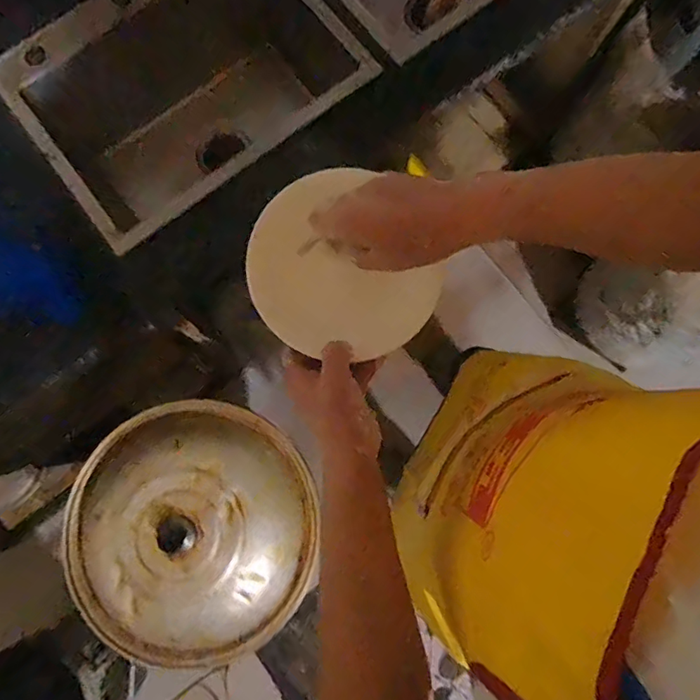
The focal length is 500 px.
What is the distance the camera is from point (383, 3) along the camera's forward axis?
1.010 meters

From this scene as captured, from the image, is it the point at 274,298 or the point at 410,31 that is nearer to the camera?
the point at 274,298

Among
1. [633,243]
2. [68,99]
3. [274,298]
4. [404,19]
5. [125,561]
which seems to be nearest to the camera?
[633,243]

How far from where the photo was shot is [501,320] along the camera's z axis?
1.513m

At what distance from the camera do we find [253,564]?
0.782m

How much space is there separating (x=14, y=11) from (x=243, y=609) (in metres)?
1.090

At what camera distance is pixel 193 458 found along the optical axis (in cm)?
79.9

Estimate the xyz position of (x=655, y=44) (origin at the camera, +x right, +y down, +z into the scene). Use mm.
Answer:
(612, -612, 1012)

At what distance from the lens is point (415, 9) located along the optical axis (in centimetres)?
102.9

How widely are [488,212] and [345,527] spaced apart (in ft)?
0.951

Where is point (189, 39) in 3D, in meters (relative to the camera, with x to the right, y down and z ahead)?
(-0.297, -0.574, 0.933)

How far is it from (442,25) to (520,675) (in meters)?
1.155

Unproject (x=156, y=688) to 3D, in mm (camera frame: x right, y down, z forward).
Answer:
(-492, 864, 1287)

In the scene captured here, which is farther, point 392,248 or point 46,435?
point 46,435

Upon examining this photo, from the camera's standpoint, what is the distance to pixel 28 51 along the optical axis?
2.694 feet

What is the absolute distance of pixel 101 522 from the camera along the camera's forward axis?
2.583 feet

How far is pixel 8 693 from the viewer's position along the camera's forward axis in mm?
1080

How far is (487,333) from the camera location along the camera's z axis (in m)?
1.536

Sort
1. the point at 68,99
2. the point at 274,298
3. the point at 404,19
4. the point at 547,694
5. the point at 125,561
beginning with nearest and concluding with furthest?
1. the point at 547,694
2. the point at 274,298
3. the point at 125,561
4. the point at 68,99
5. the point at 404,19

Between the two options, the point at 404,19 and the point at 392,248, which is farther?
the point at 404,19

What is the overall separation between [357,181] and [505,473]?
287mm

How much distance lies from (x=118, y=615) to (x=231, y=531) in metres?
0.218

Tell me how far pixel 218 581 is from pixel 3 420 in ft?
2.043
